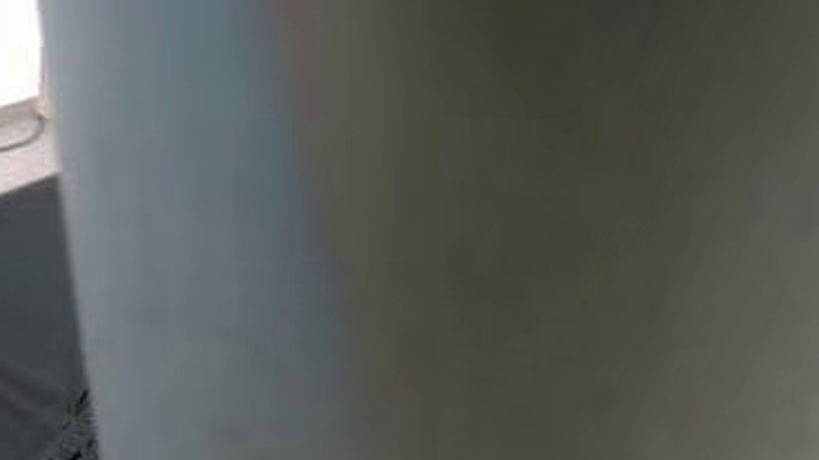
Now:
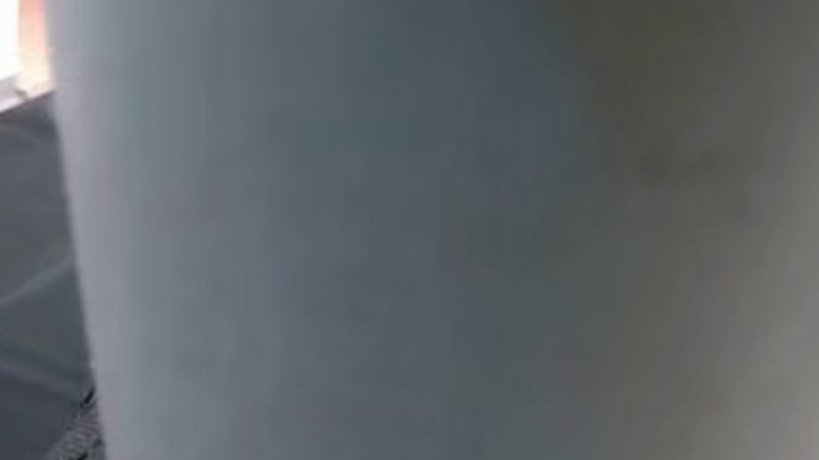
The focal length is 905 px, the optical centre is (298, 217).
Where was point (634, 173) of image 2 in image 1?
out of view
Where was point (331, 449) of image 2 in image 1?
out of view
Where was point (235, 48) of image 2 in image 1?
out of view
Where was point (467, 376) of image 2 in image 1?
out of view
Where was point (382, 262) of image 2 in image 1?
out of view
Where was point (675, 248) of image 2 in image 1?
out of view
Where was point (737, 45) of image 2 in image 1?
out of view
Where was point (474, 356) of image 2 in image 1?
out of view
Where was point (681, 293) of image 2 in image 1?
out of view
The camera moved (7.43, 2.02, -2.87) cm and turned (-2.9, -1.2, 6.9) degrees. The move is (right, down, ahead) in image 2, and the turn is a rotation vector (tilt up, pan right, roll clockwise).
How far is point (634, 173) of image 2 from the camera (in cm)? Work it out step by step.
Match in image 1: out of view, so can't triangulate
Estimated depth ≈ 3.8 cm
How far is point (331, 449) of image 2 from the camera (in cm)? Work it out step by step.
Match in image 1: out of view, so can't triangulate
Estimated depth ≈ 4.6 cm
